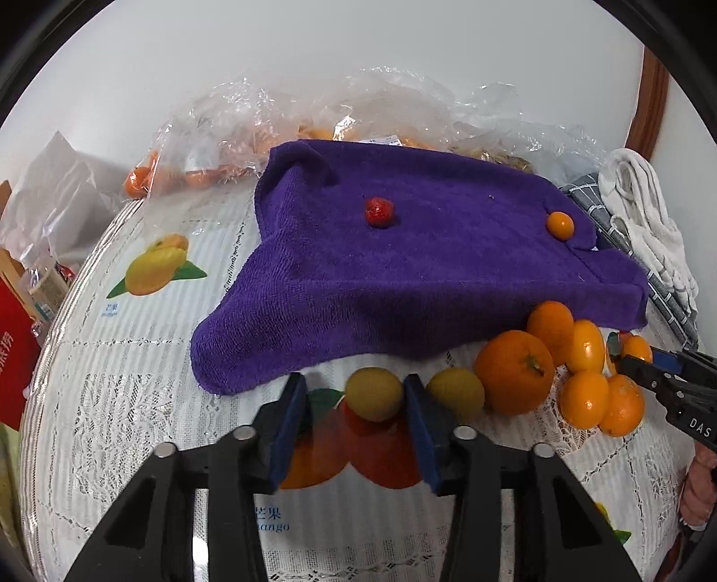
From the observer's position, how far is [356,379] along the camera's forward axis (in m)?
0.112

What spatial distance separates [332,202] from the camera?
0.219m

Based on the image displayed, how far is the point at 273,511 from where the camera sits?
0.285 ft

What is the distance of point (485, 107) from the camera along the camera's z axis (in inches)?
10.29

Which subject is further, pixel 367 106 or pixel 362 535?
pixel 367 106

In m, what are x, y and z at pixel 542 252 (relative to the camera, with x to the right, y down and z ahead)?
(0.178, -0.055, 0.212)

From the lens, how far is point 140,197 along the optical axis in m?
0.233

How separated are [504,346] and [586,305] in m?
0.108

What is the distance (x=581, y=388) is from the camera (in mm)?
105

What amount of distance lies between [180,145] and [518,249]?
34.9 cm

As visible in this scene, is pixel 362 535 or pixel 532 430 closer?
pixel 362 535

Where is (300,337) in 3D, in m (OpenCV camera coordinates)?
(-0.025, 0.012, 0.123)

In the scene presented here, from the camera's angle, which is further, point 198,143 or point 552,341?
point 198,143

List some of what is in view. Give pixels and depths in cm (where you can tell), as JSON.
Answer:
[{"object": "matte yellow-green fruit", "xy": [374, 394], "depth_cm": 10.6}, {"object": "plush purple towel", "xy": [426, 278]}]

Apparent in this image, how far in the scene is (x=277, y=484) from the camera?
0.214 feet

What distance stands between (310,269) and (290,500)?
10.7cm

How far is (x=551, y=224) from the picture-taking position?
0.756 feet

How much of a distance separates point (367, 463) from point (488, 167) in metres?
0.326
